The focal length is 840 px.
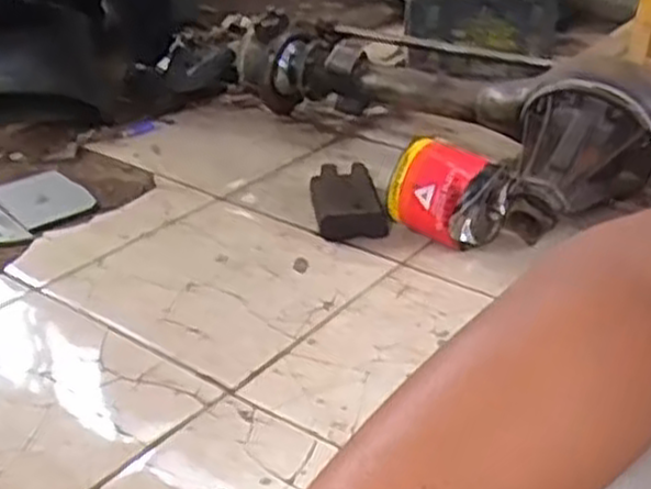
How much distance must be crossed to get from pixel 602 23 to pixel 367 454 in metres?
2.710

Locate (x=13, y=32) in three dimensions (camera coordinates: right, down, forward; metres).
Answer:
(-0.673, -0.456, 1.860)

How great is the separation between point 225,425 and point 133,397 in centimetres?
13.2

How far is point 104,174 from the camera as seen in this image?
1631 millimetres

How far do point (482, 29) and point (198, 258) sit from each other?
1.063 m

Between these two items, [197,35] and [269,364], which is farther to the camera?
[197,35]

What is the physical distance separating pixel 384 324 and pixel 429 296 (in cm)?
10.6

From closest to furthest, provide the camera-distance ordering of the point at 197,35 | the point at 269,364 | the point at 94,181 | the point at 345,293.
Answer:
the point at 269,364 < the point at 345,293 < the point at 94,181 < the point at 197,35

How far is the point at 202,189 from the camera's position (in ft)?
5.311

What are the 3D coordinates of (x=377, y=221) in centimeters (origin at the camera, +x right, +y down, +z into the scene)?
(8.8, -3.9, 142.5)

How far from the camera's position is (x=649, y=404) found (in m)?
0.254

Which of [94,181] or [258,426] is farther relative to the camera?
[94,181]

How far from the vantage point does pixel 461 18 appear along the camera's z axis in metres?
2.043

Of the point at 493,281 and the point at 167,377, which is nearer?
the point at 167,377

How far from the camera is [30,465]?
952 mm

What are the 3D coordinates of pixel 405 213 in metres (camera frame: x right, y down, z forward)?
(0.136, -0.052, 1.419)

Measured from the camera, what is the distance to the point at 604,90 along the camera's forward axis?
4.526 ft

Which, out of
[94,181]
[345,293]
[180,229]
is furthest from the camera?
[94,181]

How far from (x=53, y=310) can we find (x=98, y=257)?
18.7 cm

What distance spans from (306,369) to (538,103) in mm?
669

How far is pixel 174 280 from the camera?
1.318m

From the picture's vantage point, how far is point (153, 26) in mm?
2066

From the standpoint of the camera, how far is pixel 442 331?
3.921 feet
